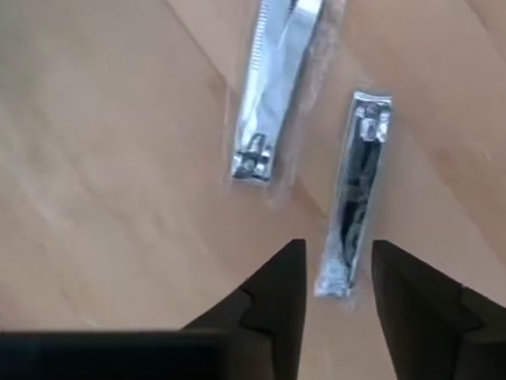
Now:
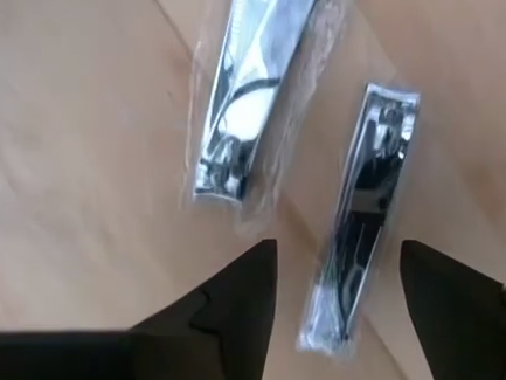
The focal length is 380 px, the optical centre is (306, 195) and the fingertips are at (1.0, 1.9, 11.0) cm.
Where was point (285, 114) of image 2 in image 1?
[296, 117]
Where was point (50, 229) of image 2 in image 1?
[118, 220]
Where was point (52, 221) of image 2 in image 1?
[119, 213]
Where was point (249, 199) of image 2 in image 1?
[273, 180]
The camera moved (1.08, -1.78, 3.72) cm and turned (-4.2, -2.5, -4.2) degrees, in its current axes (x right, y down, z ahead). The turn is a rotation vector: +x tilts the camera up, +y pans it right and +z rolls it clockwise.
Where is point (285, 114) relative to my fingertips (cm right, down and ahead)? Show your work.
In image 1: (296, 117)
Lens distortion: small
Corrected for the turn = (296, 117) rotated by (4.2, 2.5, 4.2) degrees = (319, 88)
Shift in x = 319 - 285 = 34 px
Pixels from centre = 319 - 306 = 13 px
Depth = (focal length * move right - pixels from centre * move ahead) / shift = (380 * 1.08 - 13 * 3.72) / 34 = (410.4 - 48.36) / 34 = 362.04 / 34 = 10.6 cm
Right of the camera = (x - centre x) * depth / focal length = (285 - 306) * 10.6 / 380 = -0.6 cm
Down from the camera = (y - centre y) * depth / focal length = (114 - 195) * 10.6 / 380 = -2.3 cm
Offset = (right, down, depth) - fingertips = (-0.6, -2.3, 10.6) - (1.0, 1.9, 11.0) = (-1.6, -4.2, -0.4) cm
Would closing now pinch that exact spot? no
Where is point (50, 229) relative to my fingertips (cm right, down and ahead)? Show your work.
In image 1: (118, 220)
Lens distortion: small
Corrected for the turn = (118, 220) rotated by (4.2, 2.5, 4.2) degrees = (138, 179)
Shift in x = 138 - 50 = 88 px
Pixels from centre = 138 - 306 = -168 px
Depth = (focal length * move right - pixels from centre * move ahead) / shift = (380 * 1.08 - (-168) * 3.72) / 88 = (410.4 - (-624.96)) / 88 = 1035.36 / 88 = 11.8 cm
Right of the camera ~ -8.1 cm
Down from the camera ~ 1.1 cm
Offset = (right, down, depth) - fingertips = (-8.1, 1.1, 11.8) - (1.0, 1.9, 11.0) = (-9.1, -0.8, 0.8) cm
Would closing now pinch that exact spot? no
